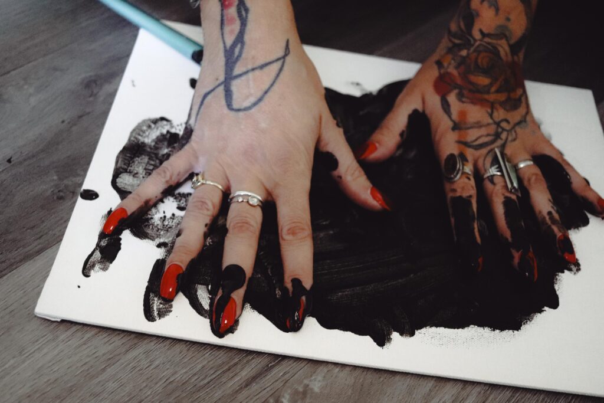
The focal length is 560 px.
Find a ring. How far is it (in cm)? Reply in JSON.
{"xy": [504, 171], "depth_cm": 30.2}
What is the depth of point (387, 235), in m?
0.28
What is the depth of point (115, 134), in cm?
30.4
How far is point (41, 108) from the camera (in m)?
0.31
